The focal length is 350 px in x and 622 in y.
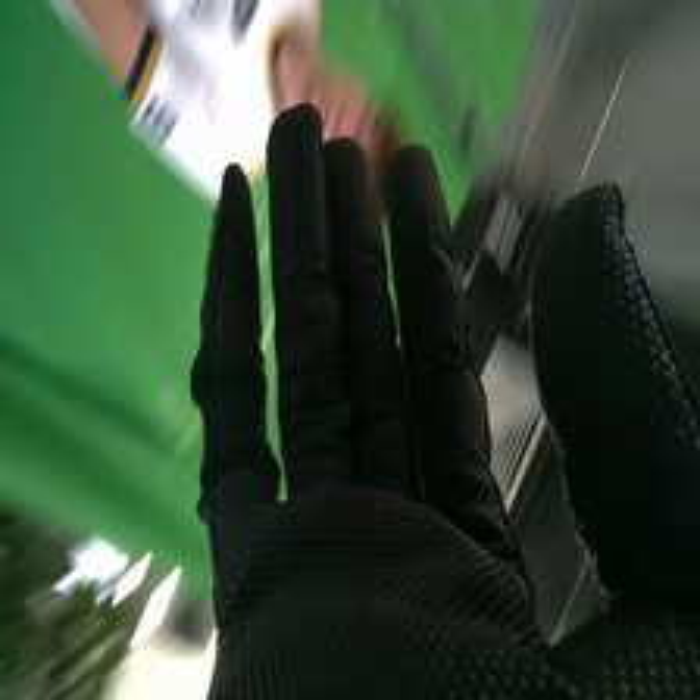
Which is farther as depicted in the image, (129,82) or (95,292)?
(95,292)

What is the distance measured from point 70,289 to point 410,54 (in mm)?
1249

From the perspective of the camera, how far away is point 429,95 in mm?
1389

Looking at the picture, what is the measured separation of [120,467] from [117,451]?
0.034m

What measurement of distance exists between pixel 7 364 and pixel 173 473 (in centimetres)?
51.2

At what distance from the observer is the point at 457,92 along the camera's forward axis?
1408 mm

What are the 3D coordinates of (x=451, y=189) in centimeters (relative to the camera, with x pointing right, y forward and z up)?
(41.8, 150.4, 38.0)

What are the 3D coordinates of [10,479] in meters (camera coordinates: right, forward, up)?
(-1.043, 1.068, -0.227)

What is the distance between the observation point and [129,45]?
2.079 feet

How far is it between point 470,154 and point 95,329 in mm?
1452

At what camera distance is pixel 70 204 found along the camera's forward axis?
41.20 inches

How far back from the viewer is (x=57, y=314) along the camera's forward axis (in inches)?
43.38

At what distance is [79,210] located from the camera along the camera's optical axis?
1058 mm

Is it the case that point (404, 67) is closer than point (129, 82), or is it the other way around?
point (129, 82)

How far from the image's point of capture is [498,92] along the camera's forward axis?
4.756 feet

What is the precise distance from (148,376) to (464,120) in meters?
1.336

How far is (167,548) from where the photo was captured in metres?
1.338

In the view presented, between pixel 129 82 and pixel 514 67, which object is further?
pixel 514 67

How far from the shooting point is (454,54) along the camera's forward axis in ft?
4.501

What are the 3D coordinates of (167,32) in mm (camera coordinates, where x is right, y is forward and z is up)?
(-344, 647, 327)

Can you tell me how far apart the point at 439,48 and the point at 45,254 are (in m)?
1.383
